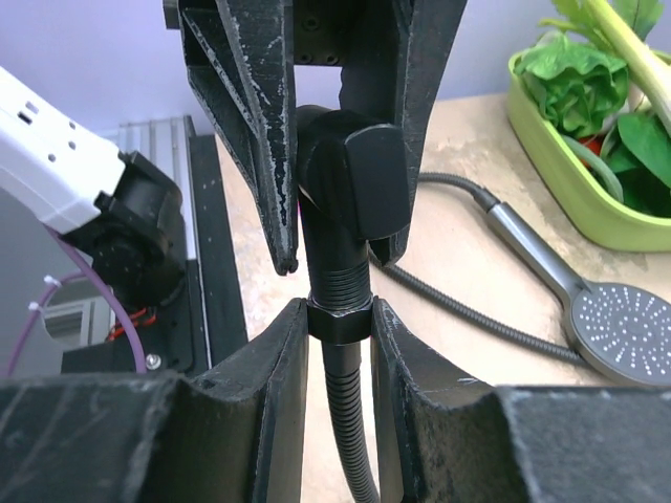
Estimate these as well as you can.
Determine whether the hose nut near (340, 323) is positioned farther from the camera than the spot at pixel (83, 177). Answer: No.
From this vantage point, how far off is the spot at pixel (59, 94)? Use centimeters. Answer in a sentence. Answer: The spot at pixel (59, 94) is at a depth of 53 cm.
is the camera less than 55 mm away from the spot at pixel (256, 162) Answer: No.
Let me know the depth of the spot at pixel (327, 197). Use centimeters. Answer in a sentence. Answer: The z-distance from the camera to the spot at pixel (327, 197) is 9 cm.
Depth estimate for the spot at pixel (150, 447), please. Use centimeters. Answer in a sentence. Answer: Measured from the camera, the spot at pixel (150, 447) is 3 cm away.
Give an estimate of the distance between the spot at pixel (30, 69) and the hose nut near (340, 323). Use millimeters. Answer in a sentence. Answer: Measured point to point, the spot at pixel (30, 69) and the hose nut near (340, 323) are 588 mm apart.
